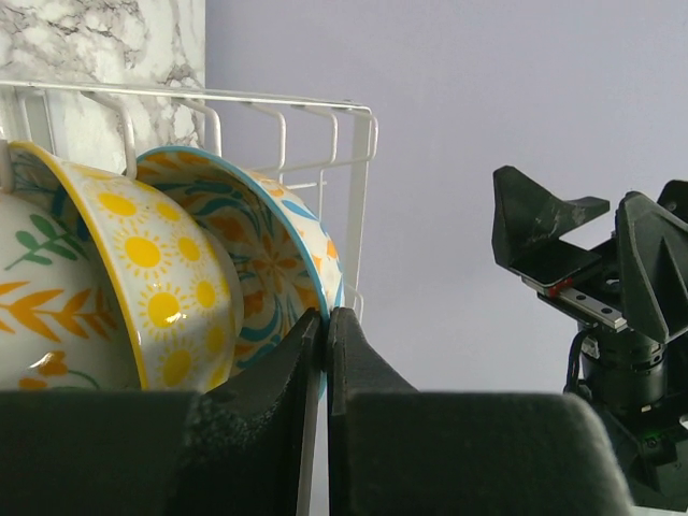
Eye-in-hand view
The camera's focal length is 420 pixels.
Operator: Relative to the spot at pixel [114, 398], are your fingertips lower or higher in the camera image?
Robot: Higher.
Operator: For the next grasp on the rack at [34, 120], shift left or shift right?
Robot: Left.
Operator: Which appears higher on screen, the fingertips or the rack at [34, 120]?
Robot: The rack at [34, 120].
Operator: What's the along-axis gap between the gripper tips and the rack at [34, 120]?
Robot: Approx. 5.6 inches.
